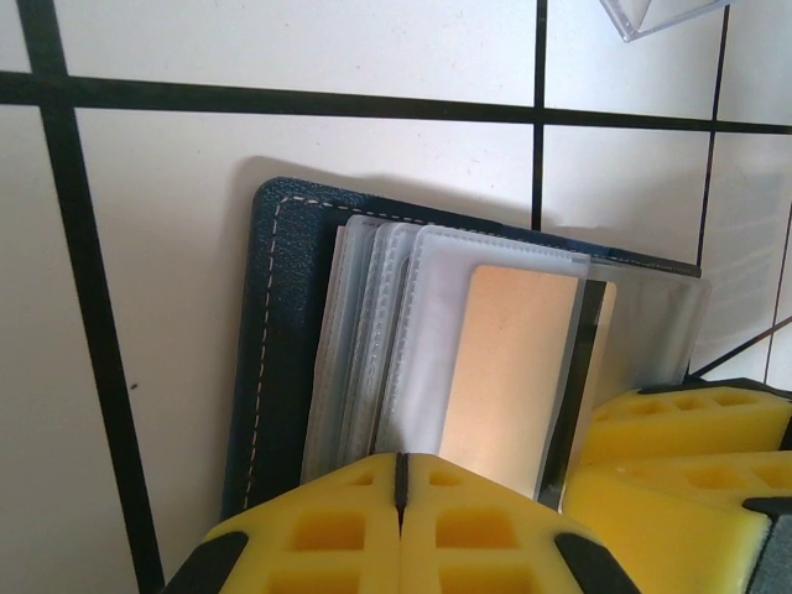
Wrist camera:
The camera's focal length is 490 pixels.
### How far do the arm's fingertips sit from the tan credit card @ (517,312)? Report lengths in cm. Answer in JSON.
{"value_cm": 4}

